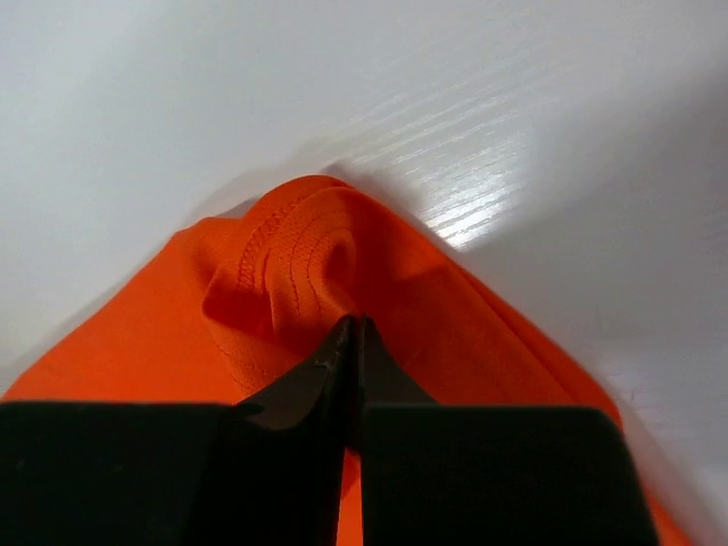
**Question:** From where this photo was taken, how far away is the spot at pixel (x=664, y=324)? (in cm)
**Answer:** 12

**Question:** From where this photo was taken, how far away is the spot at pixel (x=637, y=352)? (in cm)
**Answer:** 13

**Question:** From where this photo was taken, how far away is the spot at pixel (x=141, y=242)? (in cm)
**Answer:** 22

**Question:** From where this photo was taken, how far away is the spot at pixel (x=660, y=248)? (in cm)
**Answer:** 12

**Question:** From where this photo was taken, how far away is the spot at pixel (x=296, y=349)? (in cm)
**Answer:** 16

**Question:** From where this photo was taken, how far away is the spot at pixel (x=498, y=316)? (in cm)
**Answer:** 14

